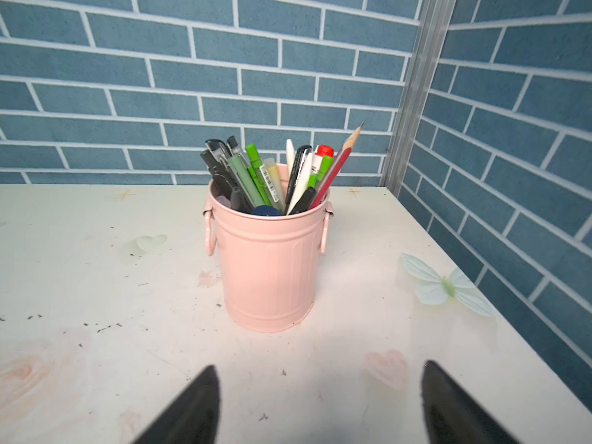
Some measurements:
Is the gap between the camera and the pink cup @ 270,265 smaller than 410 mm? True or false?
true

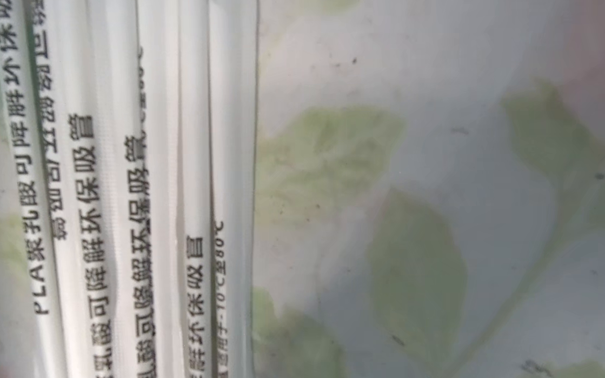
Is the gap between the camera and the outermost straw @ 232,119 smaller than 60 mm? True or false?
false

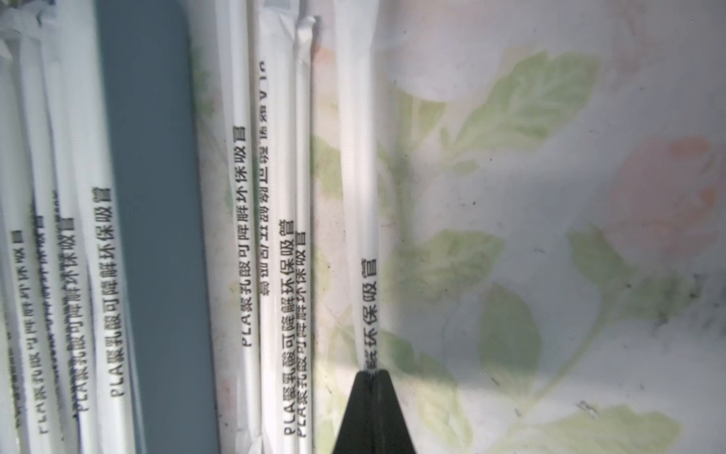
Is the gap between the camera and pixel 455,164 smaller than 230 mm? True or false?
true

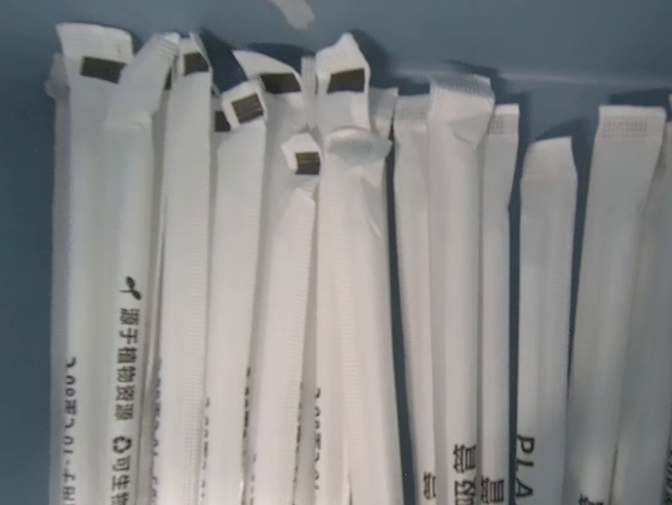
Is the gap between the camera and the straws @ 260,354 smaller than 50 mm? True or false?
false

